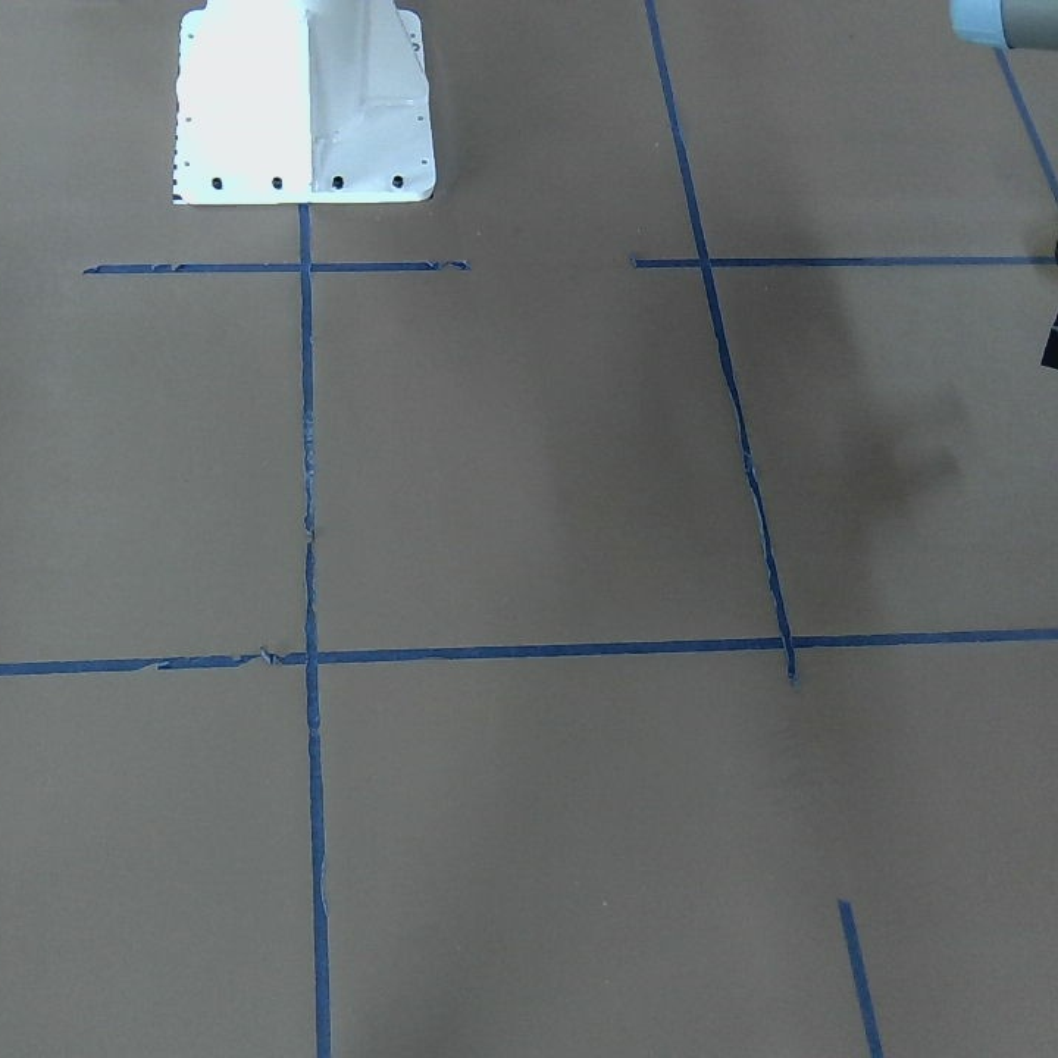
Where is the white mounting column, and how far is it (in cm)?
(279, 102), 100.4 cm
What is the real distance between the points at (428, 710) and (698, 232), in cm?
57.3
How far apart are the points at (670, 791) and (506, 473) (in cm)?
30.4
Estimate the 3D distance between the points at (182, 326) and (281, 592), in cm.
28.7
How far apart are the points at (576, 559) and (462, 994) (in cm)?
36.3
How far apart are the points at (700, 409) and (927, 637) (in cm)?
27.9
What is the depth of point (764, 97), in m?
1.123
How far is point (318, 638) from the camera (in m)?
0.842
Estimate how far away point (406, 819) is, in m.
0.784
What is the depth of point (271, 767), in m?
0.798
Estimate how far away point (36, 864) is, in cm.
75.8
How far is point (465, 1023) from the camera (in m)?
0.726
